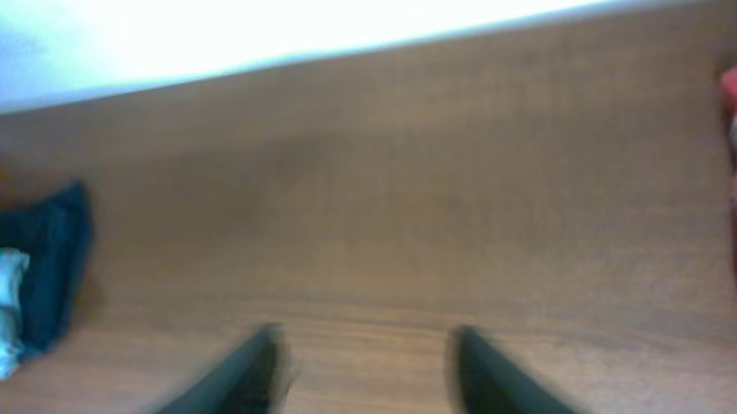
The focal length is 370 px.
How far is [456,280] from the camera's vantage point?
417 mm

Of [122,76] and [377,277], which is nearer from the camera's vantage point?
[377,277]

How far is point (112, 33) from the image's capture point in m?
0.563

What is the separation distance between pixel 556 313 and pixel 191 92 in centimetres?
63.4

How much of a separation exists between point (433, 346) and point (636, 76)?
0.396 meters

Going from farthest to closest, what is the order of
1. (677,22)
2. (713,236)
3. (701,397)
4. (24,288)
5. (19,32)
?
1. (19,32)
2. (24,288)
3. (677,22)
4. (713,236)
5. (701,397)

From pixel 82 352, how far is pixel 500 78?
2.243 feet

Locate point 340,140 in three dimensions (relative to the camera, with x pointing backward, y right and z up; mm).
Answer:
(-521, -35, 91)

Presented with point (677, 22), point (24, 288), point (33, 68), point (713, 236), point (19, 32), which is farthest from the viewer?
point (33, 68)

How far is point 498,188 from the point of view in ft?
1.442

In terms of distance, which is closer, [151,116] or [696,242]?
[696,242]

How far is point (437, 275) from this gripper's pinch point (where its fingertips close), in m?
0.342

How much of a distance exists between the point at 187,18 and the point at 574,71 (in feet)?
1.736

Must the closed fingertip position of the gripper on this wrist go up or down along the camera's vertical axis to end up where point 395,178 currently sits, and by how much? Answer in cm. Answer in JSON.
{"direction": "up", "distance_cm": 6.9}

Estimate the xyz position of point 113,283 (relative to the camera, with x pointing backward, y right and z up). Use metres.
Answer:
(-0.545, -0.370, -0.114)

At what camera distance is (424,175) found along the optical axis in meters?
0.470

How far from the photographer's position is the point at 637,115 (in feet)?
1.392

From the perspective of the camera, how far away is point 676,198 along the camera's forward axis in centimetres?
38.5

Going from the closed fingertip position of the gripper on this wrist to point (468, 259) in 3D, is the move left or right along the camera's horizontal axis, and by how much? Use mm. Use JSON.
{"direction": "right", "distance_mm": 116}

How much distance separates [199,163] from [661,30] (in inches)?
25.50

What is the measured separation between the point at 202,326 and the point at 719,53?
0.700 m

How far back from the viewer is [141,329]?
505mm

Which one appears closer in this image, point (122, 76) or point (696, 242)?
point (696, 242)

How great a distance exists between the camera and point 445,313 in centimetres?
40.8

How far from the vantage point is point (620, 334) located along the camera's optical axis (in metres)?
0.359

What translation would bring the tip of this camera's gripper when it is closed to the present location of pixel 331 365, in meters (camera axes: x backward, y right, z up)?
(-0.327, -0.038, -0.146)

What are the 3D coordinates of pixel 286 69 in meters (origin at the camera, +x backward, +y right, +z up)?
(-0.595, -0.126, 0.218)
